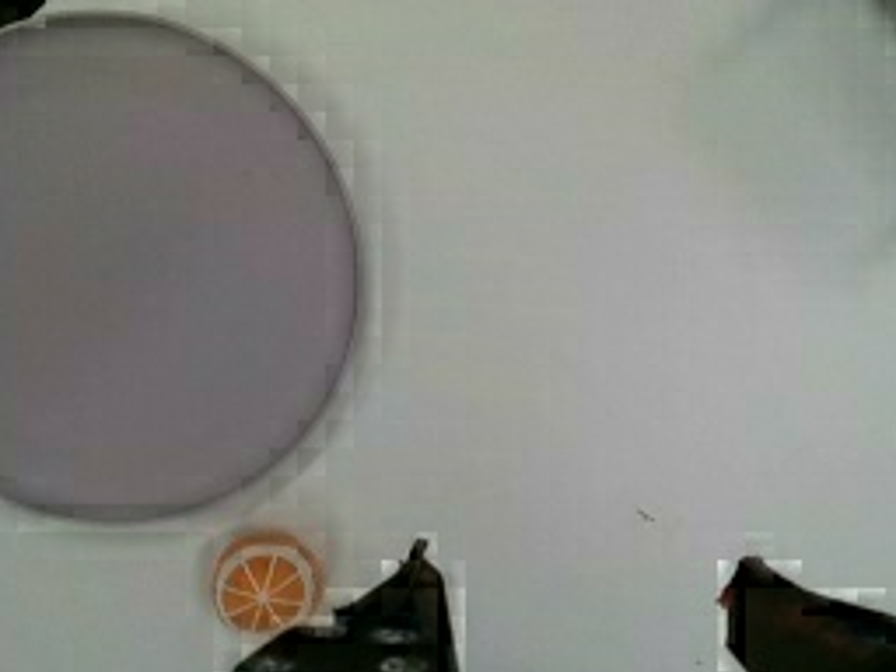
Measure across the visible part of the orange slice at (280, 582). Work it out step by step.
Actual size ≈ 5.3 cm
Edges: (211, 582), (323, 582)
Size in pixels = 323 − 211 = 112 px
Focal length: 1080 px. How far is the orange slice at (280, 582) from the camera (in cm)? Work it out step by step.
Depth = focal length × actual size ÷ size in pixels = 1080 × 5.3 ÷ 112 = 51.1 cm
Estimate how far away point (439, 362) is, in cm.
51.9
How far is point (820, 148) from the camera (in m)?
0.526
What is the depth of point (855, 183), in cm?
52.6
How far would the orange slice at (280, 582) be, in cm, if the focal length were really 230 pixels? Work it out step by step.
Depth = focal length × actual size ÷ size in pixels = 230 × 5.3 ÷ 112 = 10.9 cm
